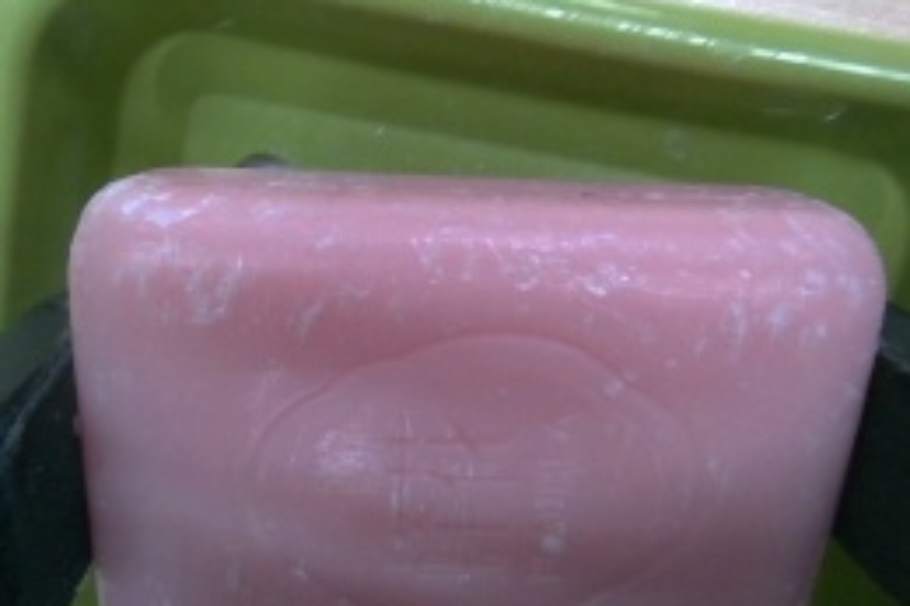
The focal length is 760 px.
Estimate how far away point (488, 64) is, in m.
0.095
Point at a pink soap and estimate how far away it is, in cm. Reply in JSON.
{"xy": [474, 401], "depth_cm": 6.6}
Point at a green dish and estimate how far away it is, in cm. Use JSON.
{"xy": [201, 40], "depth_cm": 10.2}
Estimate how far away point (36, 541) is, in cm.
6.5
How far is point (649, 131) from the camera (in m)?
0.104
